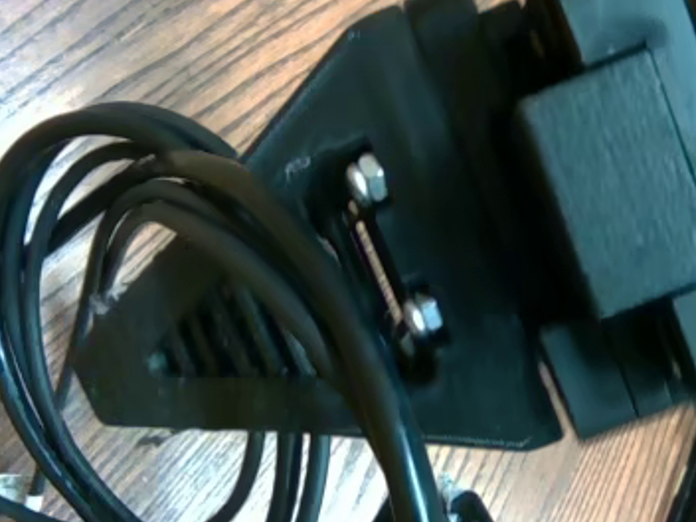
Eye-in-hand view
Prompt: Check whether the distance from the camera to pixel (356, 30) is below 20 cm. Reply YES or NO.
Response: YES

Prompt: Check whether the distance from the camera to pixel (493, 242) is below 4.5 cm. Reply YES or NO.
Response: NO

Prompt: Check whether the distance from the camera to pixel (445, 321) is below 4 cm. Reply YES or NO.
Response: NO

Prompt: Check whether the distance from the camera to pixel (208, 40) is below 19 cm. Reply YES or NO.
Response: NO

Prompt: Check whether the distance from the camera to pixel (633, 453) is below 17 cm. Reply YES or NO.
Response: NO

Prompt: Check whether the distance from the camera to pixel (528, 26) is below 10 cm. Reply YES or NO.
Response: YES

